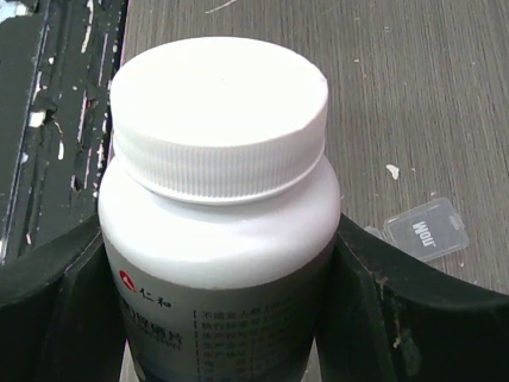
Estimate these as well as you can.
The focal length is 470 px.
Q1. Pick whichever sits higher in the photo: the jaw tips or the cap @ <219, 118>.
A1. the cap @ <219, 118>

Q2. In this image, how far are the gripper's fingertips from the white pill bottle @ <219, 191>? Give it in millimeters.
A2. 71

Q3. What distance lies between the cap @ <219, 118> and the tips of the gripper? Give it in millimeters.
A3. 73

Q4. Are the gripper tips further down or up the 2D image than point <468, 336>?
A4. up

